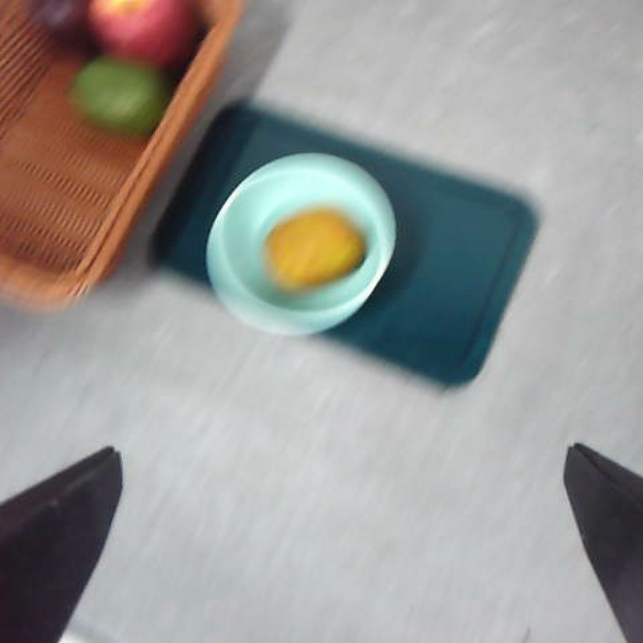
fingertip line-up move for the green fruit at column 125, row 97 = Left: 159 mm; up: 63 mm.
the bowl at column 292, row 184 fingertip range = 333 mm.
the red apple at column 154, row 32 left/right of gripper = Left.
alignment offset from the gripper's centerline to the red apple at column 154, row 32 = Left: 137 mm; up: 107 mm.
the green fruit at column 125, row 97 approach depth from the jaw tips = 367 mm.
